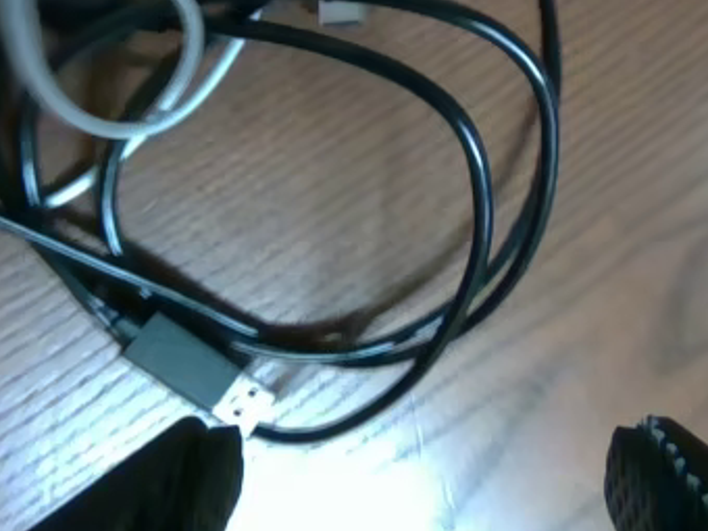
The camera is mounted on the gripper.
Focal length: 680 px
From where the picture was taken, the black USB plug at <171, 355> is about 17 centimetres away.
